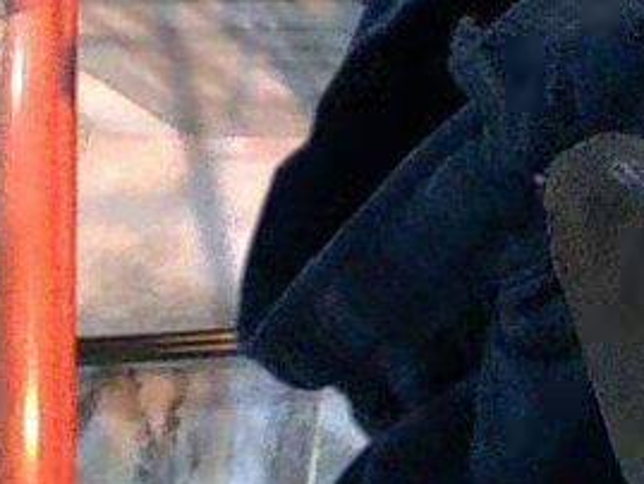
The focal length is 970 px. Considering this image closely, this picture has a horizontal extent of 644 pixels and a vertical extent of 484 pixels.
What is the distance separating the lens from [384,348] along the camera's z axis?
27.8cm

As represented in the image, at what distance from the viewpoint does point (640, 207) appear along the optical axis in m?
0.092

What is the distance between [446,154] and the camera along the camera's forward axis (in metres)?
0.231

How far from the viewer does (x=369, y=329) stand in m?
0.278

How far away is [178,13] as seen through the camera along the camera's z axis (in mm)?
1163

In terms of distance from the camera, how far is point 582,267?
0.103 metres

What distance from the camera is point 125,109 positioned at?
105.6cm

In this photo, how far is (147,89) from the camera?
1.079m

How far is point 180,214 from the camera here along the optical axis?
3.245 feet

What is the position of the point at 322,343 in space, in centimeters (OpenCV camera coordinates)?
(-0.1, 2.9, 29.3)

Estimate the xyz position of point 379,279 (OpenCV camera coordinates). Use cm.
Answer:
(1.4, 1.0, 26.7)
